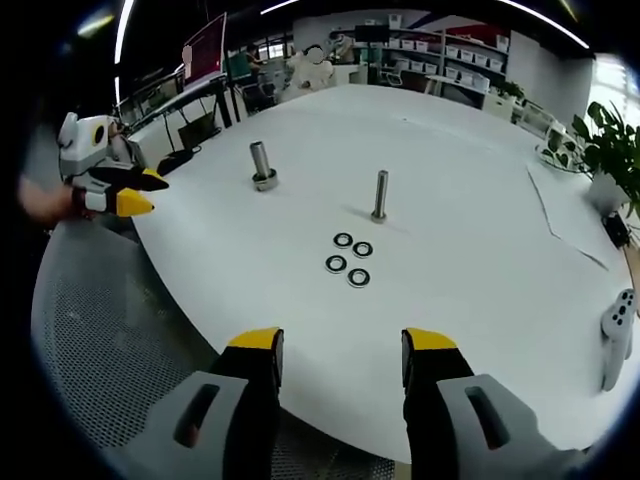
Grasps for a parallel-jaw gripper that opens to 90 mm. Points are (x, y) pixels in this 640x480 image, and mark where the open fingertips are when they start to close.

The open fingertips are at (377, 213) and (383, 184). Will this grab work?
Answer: Yes

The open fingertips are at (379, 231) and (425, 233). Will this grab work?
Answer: No

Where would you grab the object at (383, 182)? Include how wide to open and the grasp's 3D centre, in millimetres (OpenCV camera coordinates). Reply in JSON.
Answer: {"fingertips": [[360, 197], [401, 199]], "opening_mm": 42, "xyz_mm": [46, -41, 207]}

